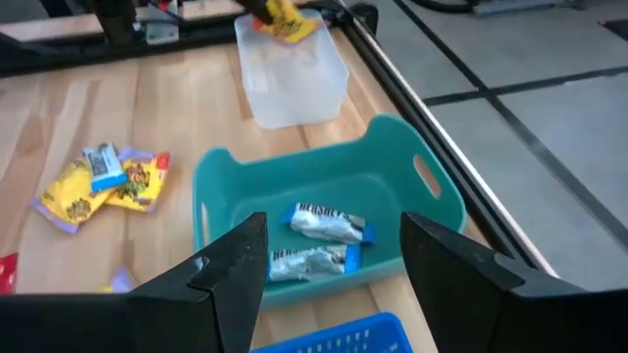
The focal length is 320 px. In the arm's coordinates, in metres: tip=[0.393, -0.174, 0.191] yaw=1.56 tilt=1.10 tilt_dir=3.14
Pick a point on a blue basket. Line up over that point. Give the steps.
Blue basket: at (374, 333)
Where the gripper would land: (330, 342)
Offset right in the image: about 0.033 m
Offset up in the image: about 0.010 m
Image right, in the arm's axes = (cos(yaw), sin(yaw)) = (cos(1.56), sin(1.56)) = (0.011, 1.000)
Image up, in the arm's axes = (-sin(yaw), cos(yaw)) = (-1.000, 0.011)
Move = offset right * image right + offset up * image up = 0.033 * (0.011, 1.000) + 0.010 * (-1.000, 0.011) = (-0.010, 0.033) m
New position = tip + move = (0.393, -0.174) + (-0.010, 0.033) = (0.383, -0.141) m
Distance to move = sqrt((-0.010)^2 + 0.033^2) = 0.034 m
Lined up to begin with (within 0.02 m)? 0.034 >= 0.02, so no
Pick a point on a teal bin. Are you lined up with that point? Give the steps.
Teal bin: at (356, 176)
Where the gripper would land: (330, 342)
Offset right in the image: about 0.036 m
Offset up in the image: about 0.178 m
Image right, in the arm's axes = (cos(yaw), sin(yaw)) = (cos(1.56), sin(1.56)) = (0.011, 1.000)
Image up, in the arm's axes = (-sin(yaw), cos(yaw)) = (-1.000, 0.011)
Move = offset right * image right + offset up * image up = 0.036 * (0.011, 1.000) + 0.178 * (-1.000, 0.011) = (-0.178, 0.038) m
New position = tip + move = (0.393, -0.174) + (-0.178, 0.038) = (0.215, -0.136) m
Distance to move = sqrt((-0.178)^2 + 0.038^2) = 0.182 m
Lined up (within 0.02 m)? 0.182 >= 0.02, so no
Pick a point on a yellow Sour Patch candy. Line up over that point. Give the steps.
Yellow Sour Patch candy: at (290, 27)
Where the gripper would land: (330, 342)
Offset right in the image: about -0.040 m
Offset up in the image: about 0.335 m
Image right, in the arm's axes = (cos(yaw), sin(yaw)) = (cos(1.56), sin(1.56)) = (0.011, 1.000)
Image up, in the arm's axes = (-sin(yaw), cos(yaw)) = (-1.000, 0.011)
Move = offset right * image right + offset up * image up = -0.040 * (0.011, 1.000) + 0.335 * (-1.000, 0.011) = (-0.335, -0.036) m
New position = tip + move = (0.393, -0.174) + (-0.335, -0.036) = (0.058, -0.210) m
Distance to move = sqrt((-0.335)^2 + (-0.036)^2) = 0.337 m
Lined up to begin with (within 0.02 m)? 0.337 >= 0.02, so no
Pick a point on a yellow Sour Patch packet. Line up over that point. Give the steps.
Yellow Sour Patch packet: at (144, 165)
Where the gripper would land: (330, 342)
Offset right in the image: about -0.198 m
Offset up in the image: about 0.185 m
Image right, in the arm's axes = (cos(yaw), sin(yaw)) = (cos(1.56), sin(1.56)) = (0.011, 1.000)
Image up, in the arm's axes = (-sin(yaw), cos(yaw)) = (-1.000, 0.011)
Move = offset right * image right + offset up * image up = -0.198 * (0.011, 1.000) + 0.185 * (-1.000, 0.011) = (-0.187, -0.196) m
New position = tip + move = (0.393, -0.174) + (-0.187, -0.196) = (0.206, -0.370) m
Distance to move = sqrt((-0.187)^2 + (-0.196)^2) = 0.271 m
Lined up to begin with (within 0.02 m)? 0.271 >= 0.02, so no
